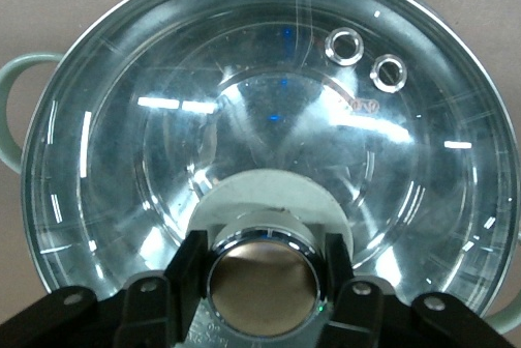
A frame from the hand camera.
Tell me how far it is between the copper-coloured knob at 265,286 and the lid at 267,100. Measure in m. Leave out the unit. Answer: 0.102
